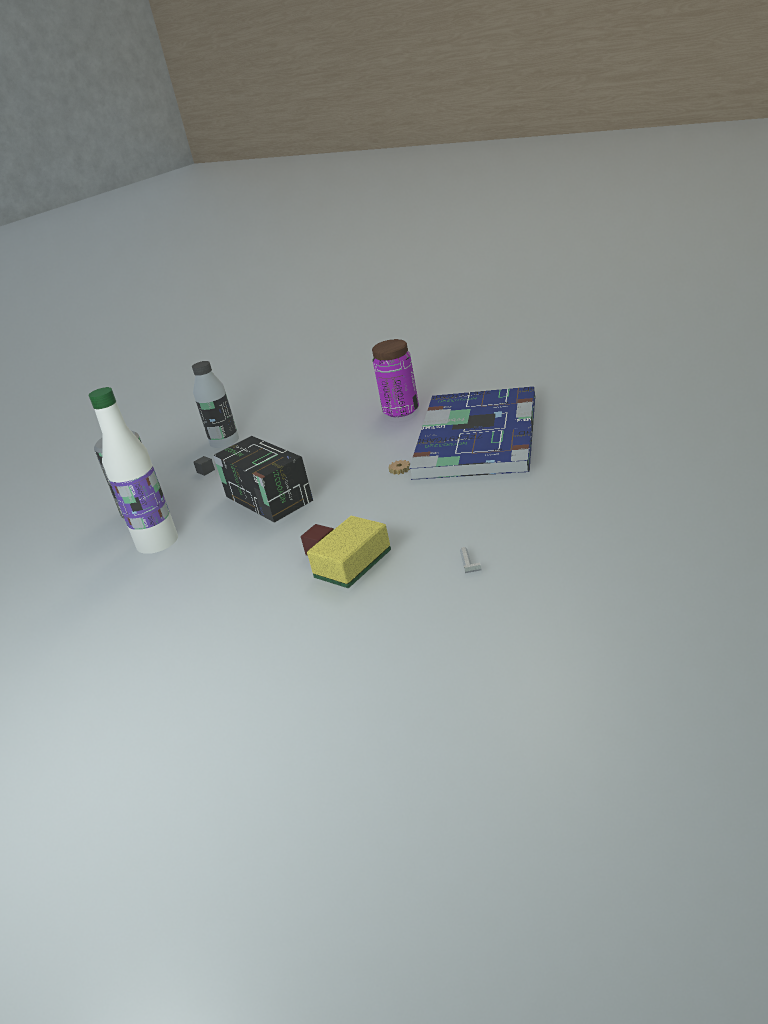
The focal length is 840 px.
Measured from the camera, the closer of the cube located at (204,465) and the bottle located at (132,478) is the bottle.
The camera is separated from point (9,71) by 13 ft.
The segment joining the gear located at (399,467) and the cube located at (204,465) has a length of 1 ft.
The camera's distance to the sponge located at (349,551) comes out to 3 ft.
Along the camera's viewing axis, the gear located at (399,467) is 4 ft out.
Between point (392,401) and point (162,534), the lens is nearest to point (162,534).
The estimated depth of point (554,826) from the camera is 2 ft.
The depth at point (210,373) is 5 ft.
